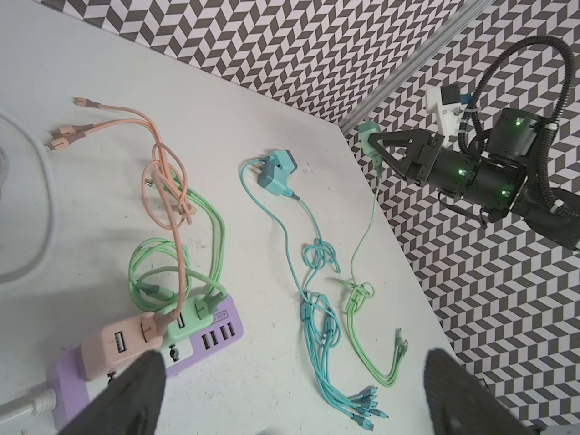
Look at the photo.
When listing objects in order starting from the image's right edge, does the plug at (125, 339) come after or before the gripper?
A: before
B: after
B: after
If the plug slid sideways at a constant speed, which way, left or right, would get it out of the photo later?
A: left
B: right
B: right
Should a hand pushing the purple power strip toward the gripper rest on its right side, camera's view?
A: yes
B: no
B: no
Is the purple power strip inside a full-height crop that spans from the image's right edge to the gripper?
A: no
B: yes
A: no
